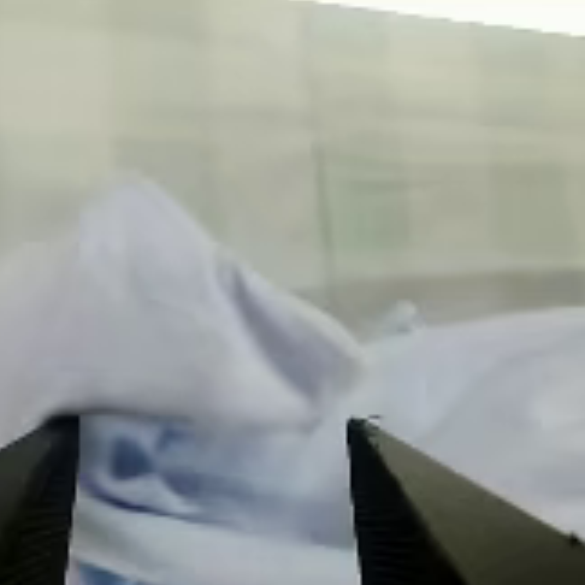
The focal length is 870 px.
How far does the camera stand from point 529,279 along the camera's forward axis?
1.173 feet

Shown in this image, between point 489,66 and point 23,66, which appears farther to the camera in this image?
point 489,66

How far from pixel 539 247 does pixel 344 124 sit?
9.5 centimetres

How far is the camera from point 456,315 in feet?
1.117

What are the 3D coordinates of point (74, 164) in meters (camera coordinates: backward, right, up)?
(-0.296, -0.075, 0.044)

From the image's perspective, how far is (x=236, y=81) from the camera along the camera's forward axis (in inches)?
13.05

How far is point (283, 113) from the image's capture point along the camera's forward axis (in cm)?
33.5

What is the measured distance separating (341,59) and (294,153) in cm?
5.0

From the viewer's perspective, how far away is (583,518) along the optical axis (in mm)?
345

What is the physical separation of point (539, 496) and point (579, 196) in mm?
128

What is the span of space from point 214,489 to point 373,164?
140 millimetres

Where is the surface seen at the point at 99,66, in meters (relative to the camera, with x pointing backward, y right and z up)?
(-0.310, -0.070, 0.082)

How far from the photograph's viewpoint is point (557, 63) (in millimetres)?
397

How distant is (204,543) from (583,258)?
0.650ft

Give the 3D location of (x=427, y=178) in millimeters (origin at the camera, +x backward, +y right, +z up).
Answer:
(-351, 53, 45)

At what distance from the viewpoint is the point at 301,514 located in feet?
0.981

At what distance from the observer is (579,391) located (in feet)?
1.158

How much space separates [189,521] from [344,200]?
0.133m

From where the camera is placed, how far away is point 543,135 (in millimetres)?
381
